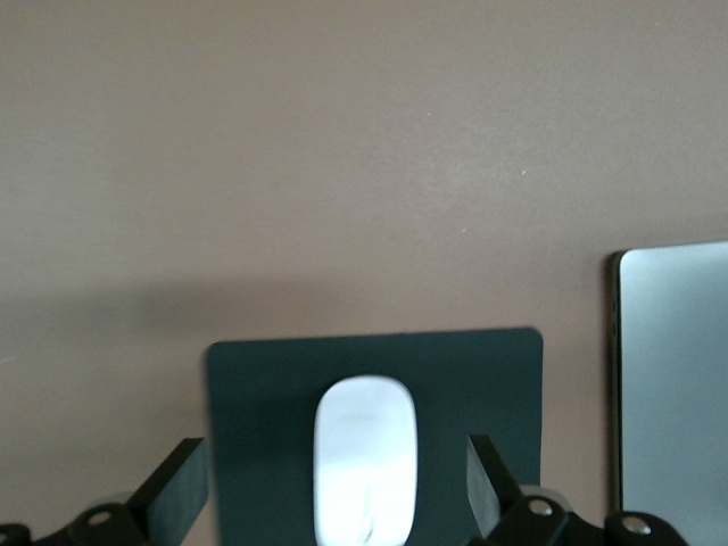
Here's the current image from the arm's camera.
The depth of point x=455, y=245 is 0.265 metres.
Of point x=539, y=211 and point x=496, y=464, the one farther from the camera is point x=539, y=211.
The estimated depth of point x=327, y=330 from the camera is 0.263 metres.
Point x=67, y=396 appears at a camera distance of 0.252 metres.
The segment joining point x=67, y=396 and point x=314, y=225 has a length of 0.173 metres.
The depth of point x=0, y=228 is 0.238 metres.
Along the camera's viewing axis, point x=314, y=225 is 0.255 metres out.
